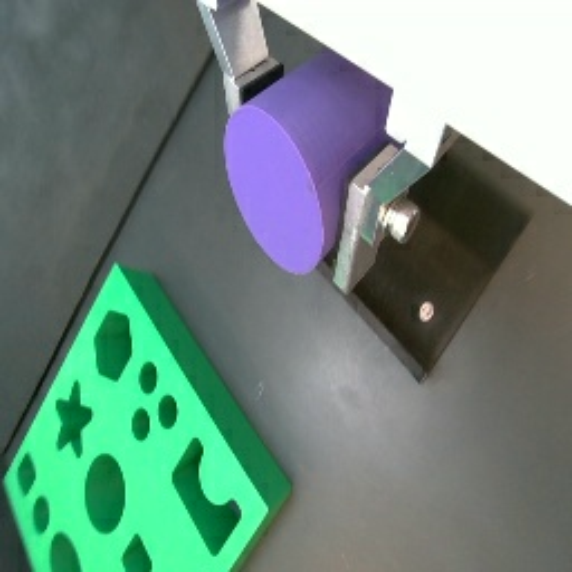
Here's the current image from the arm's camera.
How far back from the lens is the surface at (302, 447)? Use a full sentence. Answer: From where the picture was taken, the surface at (302, 447) is about 30.1 cm away.
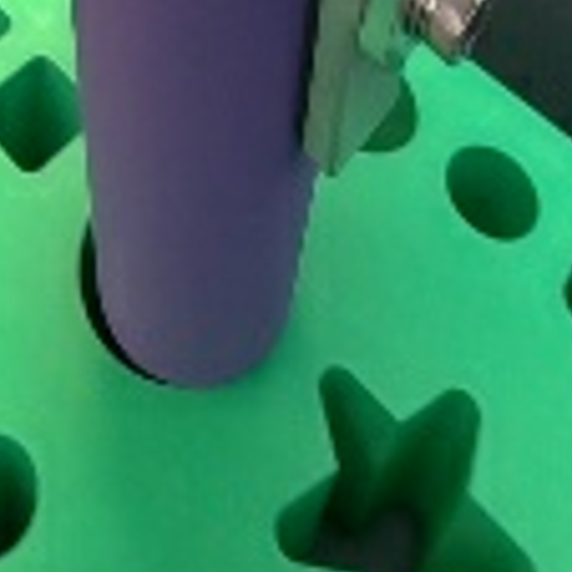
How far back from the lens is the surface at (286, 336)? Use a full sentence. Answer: From where the picture was taken, the surface at (286, 336) is about 19.8 cm away.
